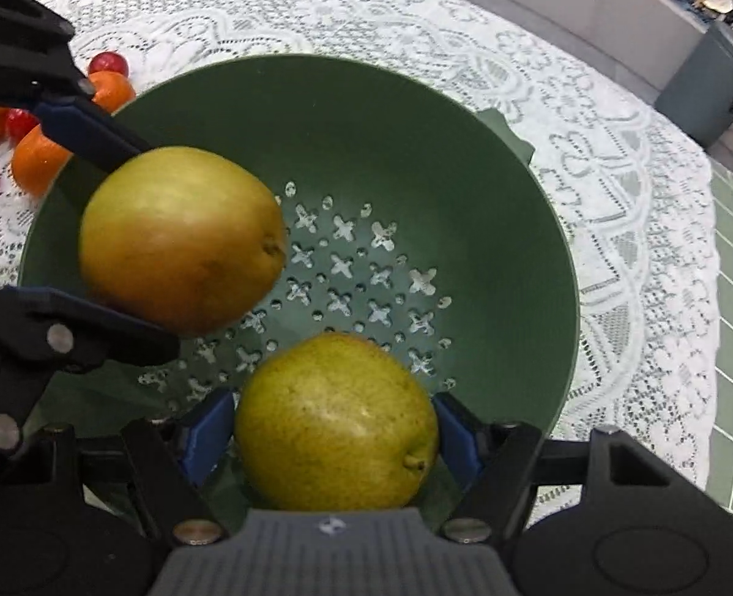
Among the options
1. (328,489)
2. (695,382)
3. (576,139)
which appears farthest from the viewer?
(576,139)

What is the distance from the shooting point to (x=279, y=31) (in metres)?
0.321

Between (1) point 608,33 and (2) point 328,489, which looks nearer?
(2) point 328,489

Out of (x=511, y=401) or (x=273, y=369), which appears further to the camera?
(x=511, y=401)

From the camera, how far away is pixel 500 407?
16.3cm

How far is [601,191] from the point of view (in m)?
0.312

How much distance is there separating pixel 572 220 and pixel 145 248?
269mm

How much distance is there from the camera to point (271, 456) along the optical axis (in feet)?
0.378

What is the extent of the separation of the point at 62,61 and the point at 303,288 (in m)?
0.154

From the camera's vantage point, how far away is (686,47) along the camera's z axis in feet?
3.556

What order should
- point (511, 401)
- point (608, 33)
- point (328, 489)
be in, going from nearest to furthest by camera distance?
point (328, 489) → point (511, 401) → point (608, 33)

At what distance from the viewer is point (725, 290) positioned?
12.04 inches

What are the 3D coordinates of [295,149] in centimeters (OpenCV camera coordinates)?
(-3.4, -7.4, 21.8)

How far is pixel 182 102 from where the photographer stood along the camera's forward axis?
172mm

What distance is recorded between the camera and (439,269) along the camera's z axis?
22.7 centimetres

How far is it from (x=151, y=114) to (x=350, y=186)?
108 mm

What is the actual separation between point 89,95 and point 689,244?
415mm

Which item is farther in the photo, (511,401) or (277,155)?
(277,155)

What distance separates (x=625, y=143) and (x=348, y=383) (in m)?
0.371

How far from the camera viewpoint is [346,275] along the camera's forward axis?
0.778 feet

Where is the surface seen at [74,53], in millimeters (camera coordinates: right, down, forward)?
(-231, -198, 276)

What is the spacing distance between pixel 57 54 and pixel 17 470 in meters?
0.126

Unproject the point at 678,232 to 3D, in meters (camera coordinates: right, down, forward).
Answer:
(0.265, -0.054, 0.320)
